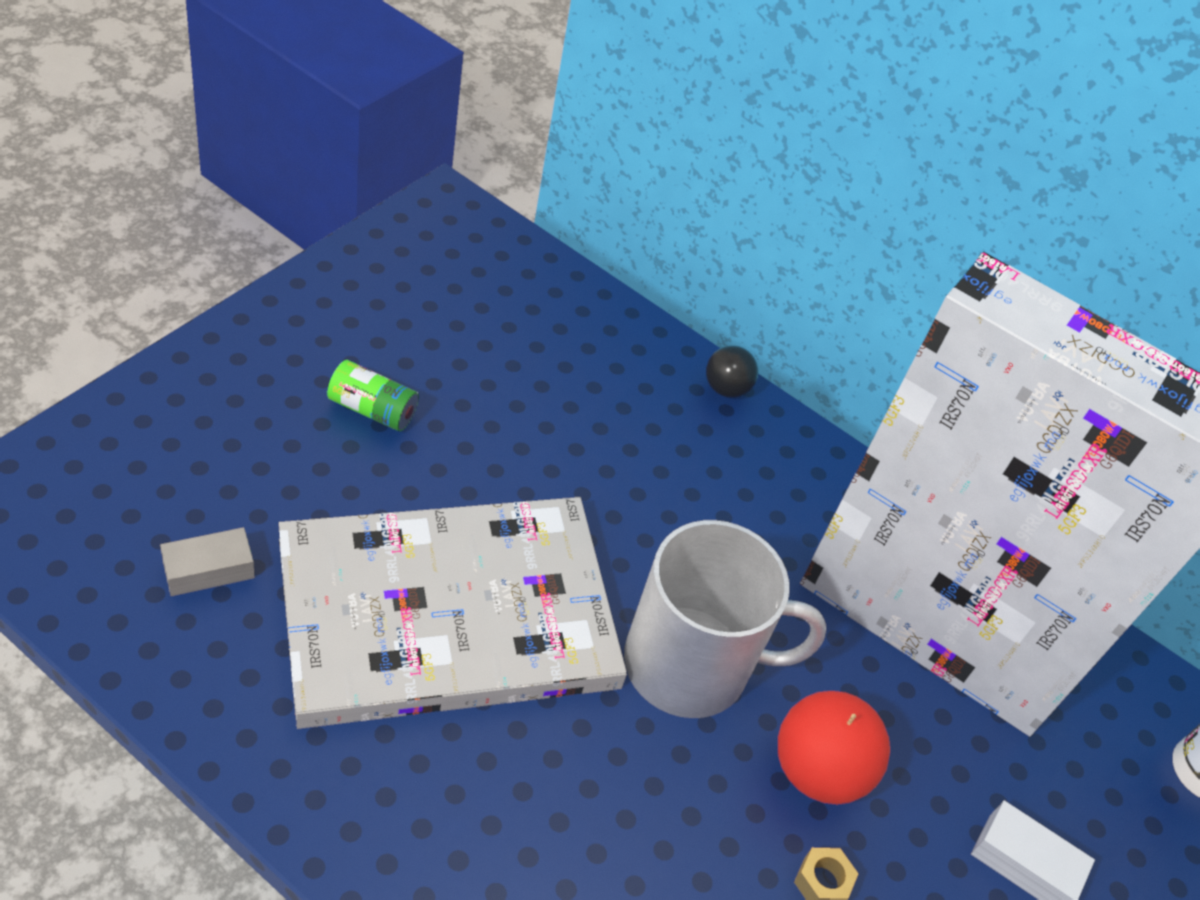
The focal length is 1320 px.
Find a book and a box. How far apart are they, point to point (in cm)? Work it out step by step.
Book: at (444, 610), depth ≈ 89.3 cm
Box: at (1018, 495), depth ≈ 80.7 cm
Gap across the image ≈ 37.0 cm
Depth gap = 89.3 − 80.7 = 8.6 cm
Straight-line distance = √(gap across the image² + depth gap²) = √(37.0² + 8.6²) = 38.0 cm
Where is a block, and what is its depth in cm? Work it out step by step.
Location: (1032, 855)
Opposite edges: (1016, 884), (1050, 831)
Size in the image = √((1050 − 1016)² + (884 − 831)²) = 63 px
Physical size ≈ 4.1 cm
Distance = focal length × physical size / size in the image = 1320 × 4.1 / 63 = 85.9 cm
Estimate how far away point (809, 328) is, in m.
1.296
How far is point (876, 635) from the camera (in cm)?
96.4
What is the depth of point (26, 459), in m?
0.939
